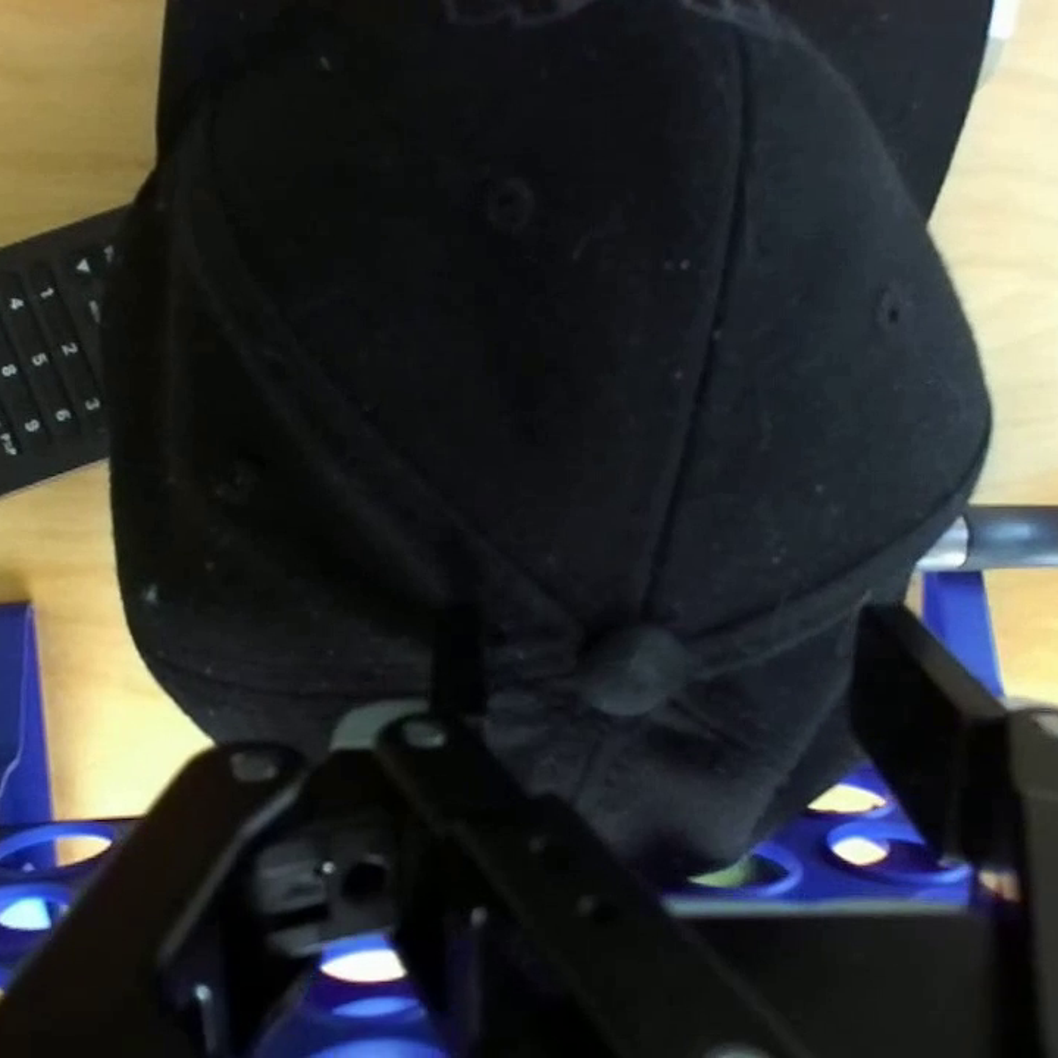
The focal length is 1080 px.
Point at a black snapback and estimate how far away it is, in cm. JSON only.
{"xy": [542, 354], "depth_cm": 15.8}
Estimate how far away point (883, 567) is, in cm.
17.2
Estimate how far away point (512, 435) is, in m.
0.16
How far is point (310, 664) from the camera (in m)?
0.18
